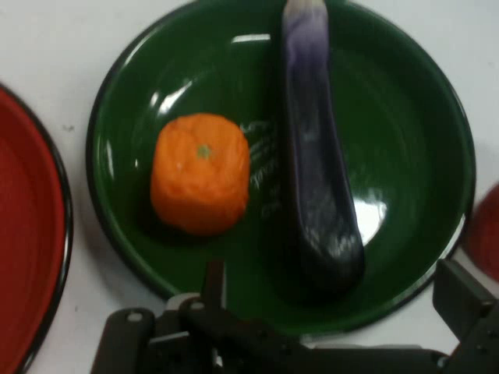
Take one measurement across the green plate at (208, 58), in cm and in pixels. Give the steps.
Physical span: about 22.1 cm
Opposite edges: (87, 167), (474, 167)
Span in the image = 474 - 87 = 387 px
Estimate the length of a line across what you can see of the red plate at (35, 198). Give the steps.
Physical span: about 12.3 cm
Opposite edges: (36, 118), (36, 351)
Span in the image = 351 - 118 = 233 px
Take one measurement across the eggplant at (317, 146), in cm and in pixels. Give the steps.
Physical span: about 3.1 cm
Opposite edges: (286, 151), (340, 143)
Span in the image = sqrt((340 - 286)^2 + (151 - 143)^2) = 55 px
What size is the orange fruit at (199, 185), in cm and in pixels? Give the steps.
Physical span: about 6.8 cm
Opposite edges: (197, 235), (202, 114)
Span in the image = sqrt((202 - 197)^2 + (235 - 114)^2) = 121 px
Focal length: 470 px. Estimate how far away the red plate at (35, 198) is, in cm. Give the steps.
Distance = focal length * physical span / span in the image = 470 * 12.3 / 233 = 24.8 cm
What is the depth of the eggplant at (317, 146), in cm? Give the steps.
Distance = focal length * physical span / span in the image = 470 * 3.1 / 55 = 26.5 cm
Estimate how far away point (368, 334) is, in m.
0.264
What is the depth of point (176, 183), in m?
0.237
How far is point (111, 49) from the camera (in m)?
0.324
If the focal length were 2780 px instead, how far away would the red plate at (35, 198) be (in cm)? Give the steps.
Distance = focal length * physical span / span in the image = 2780 * 12.3 / 233 = 146.8 cm
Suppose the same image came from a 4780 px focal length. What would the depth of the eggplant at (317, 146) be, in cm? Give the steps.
Distance = focal length * physical span / span in the image = 4780 * 3.1 / 55 = 269.4 cm
